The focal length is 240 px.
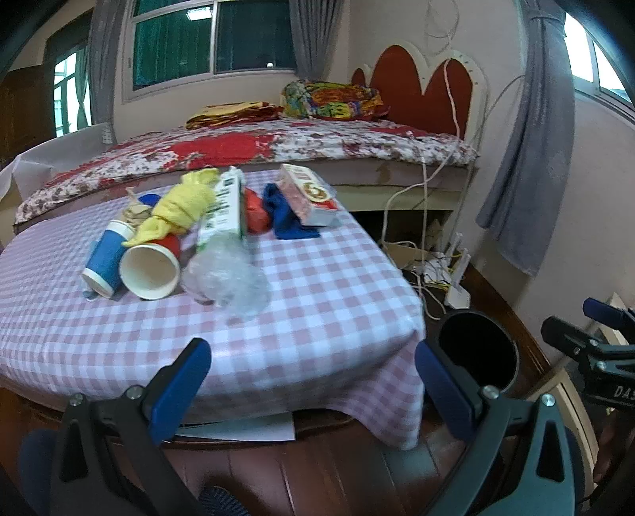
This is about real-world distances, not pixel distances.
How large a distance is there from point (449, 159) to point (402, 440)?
2.861ft

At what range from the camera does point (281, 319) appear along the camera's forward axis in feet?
0.74

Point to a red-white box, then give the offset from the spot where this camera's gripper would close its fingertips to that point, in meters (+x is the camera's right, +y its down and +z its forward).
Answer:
(312, 195), offset (0.003, -0.143, 0.206)

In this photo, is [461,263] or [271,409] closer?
[271,409]

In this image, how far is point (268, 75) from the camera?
160.5 cm

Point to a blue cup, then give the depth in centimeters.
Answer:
(104, 260), 21.3 centimeters

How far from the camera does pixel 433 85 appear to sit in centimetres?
80.3

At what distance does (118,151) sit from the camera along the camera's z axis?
830 millimetres

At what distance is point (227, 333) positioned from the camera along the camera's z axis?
0.691 feet

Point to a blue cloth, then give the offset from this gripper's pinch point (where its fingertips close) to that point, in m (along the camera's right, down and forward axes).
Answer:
[286,216], offset (-0.033, -0.110, 0.203)

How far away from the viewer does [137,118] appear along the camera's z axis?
56.24 inches

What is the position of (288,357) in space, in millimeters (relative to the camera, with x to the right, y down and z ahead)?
(-19, 75, 201)

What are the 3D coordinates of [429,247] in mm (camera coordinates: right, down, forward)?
(499, -100, 928)

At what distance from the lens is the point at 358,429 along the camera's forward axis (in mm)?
502

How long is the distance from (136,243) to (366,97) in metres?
1.54

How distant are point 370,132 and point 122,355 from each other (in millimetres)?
914

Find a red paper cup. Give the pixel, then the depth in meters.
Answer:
(153, 267), 0.228 meters

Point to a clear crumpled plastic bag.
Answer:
(226,278)

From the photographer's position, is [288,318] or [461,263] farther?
[461,263]

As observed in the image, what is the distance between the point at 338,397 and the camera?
1.056 ft

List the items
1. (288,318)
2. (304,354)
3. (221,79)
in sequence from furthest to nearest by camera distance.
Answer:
(221,79) > (288,318) > (304,354)

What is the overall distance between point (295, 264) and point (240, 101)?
2114 mm

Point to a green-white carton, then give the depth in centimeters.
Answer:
(226, 210), 27.7 centimeters
